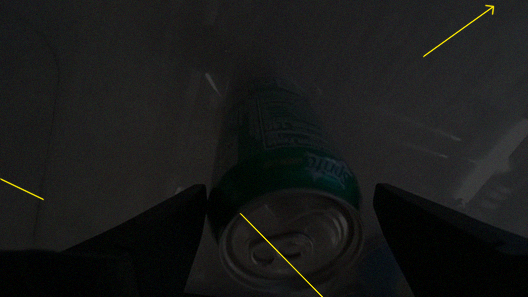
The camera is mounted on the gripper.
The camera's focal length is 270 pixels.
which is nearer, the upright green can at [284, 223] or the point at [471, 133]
the upright green can at [284, 223]

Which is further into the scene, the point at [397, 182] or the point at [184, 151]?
the point at [397, 182]

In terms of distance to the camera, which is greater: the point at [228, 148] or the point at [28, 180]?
the point at [28, 180]

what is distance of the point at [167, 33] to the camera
approximately 17.1 cm

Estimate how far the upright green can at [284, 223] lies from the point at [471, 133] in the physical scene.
approximately 22.4 cm

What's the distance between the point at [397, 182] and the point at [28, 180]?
approximately 32.0 cm

